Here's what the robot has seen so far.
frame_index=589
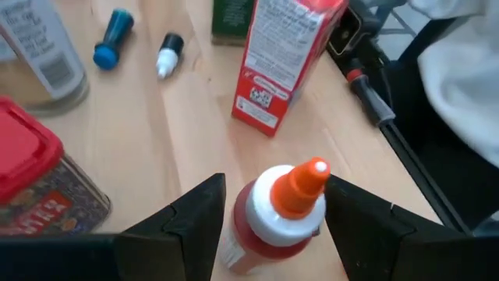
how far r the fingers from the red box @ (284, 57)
81 millimetres.
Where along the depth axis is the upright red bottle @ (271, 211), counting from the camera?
88 millimetres.
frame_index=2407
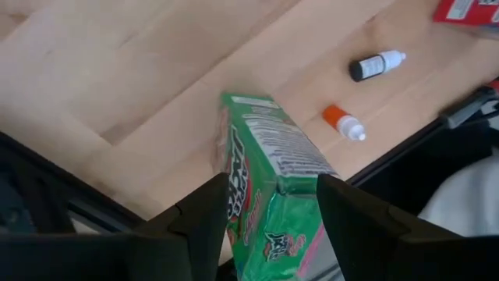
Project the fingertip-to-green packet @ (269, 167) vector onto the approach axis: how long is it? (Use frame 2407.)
10 millimetres.
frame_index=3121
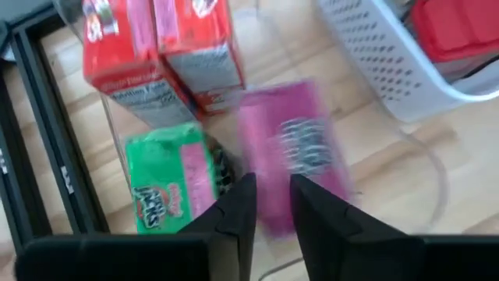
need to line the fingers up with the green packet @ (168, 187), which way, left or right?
Left.
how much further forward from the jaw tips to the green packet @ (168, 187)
8 millimetres.
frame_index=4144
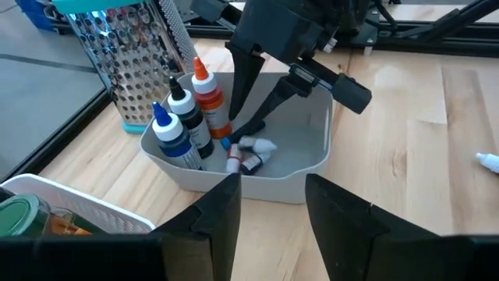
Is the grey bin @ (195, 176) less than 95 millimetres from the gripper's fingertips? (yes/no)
No.
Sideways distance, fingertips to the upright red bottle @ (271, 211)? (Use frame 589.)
Left: 3 millimetres.
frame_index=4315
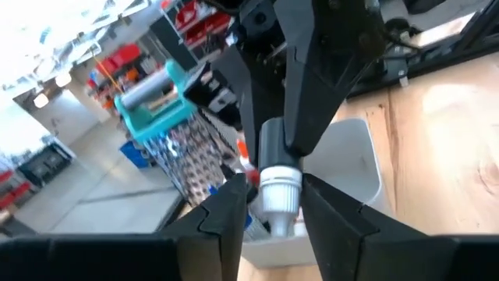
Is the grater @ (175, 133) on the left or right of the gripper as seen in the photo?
Left.
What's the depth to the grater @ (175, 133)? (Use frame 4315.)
363 millimetres.
